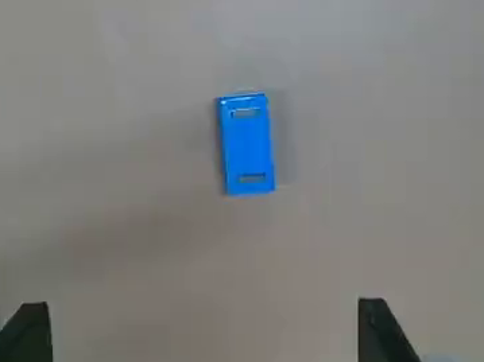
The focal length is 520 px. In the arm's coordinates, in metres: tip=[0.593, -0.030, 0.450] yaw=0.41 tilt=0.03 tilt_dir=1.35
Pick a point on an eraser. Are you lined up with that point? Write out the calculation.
Eraser: pixel (246, 146)
Where the gripper would land: (223, 138)
Offset right in the image ~ 0.023 m
Offset up in the image ~ -0.009 m
Image right, in the arm's axes = (cos(yaw), sin(yaw)) = (cos(0.41), sin(0.41)) = (0.917, 0.399)
Image up, in the arm's axes = (-sin(yaw), cos(yaw)) = (-0.399, 0.917)
Move = offset right * image right + offset up * image up = 0.023 * (0.917, 0.399) + (-0.009) * (-0.399, 0.917) = (0.025, 0.001) m
Target = tip + move = (0.593, -0.030) + (0.025, 0.001) = (0.618, -0.029) m
Distance to move = sqrt(0.025**2 + 0.001**2) = 0.025 m
Lined up (within 0.02 m)? 0.025 >= 0.02, so no
